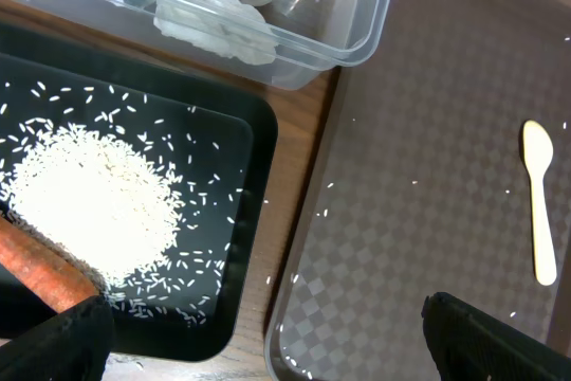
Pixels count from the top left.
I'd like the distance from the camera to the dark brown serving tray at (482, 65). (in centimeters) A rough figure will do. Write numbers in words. Thirty-two centimetres
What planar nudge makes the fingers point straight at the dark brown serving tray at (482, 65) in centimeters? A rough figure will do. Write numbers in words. Right twenty-one centimetres, up four centimetres
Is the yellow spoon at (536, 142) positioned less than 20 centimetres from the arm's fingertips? No
